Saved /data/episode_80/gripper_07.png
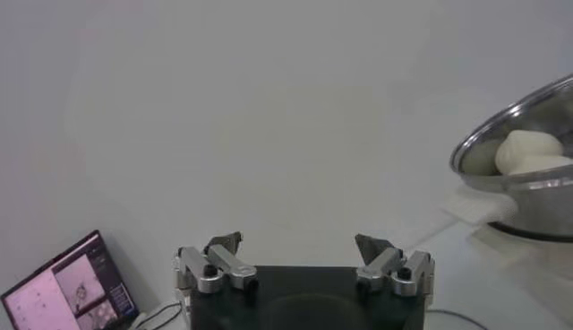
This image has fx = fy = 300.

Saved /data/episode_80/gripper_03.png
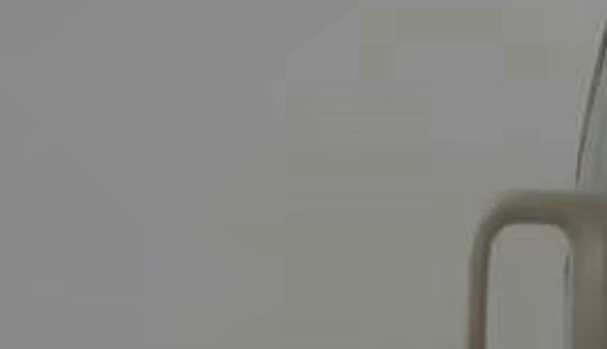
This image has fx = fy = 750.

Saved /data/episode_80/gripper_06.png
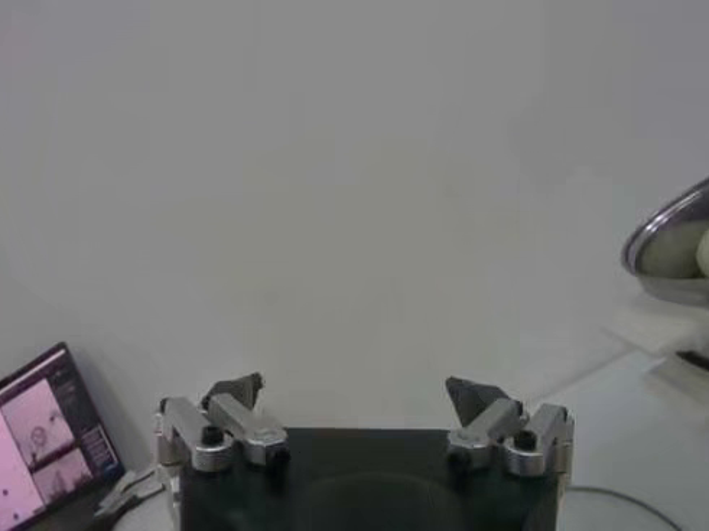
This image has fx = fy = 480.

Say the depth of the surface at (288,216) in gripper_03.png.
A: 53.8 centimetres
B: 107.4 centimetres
A
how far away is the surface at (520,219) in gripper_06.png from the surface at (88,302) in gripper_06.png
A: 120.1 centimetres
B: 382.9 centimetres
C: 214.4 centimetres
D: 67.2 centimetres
D
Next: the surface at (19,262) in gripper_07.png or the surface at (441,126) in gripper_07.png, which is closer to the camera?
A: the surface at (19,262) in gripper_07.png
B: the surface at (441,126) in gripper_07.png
B
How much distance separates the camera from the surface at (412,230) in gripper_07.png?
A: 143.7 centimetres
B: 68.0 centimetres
B
